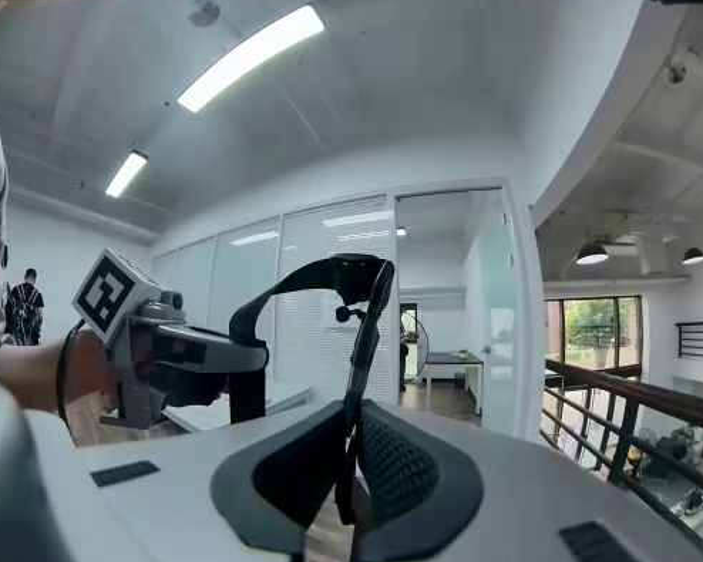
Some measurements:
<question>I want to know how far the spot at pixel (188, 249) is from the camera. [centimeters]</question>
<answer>269.2 cm.</answer>
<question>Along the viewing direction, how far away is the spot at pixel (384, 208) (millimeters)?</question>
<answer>1773 mm.</answer>
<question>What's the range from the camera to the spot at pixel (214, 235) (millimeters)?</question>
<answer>2494 mm.</answer>
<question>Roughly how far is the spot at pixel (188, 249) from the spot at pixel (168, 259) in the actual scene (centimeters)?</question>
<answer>64.0 cm.</answer>
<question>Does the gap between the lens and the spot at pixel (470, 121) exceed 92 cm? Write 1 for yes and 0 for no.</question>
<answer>1</answer>
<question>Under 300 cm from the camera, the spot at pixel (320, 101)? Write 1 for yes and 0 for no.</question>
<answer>1</answer>
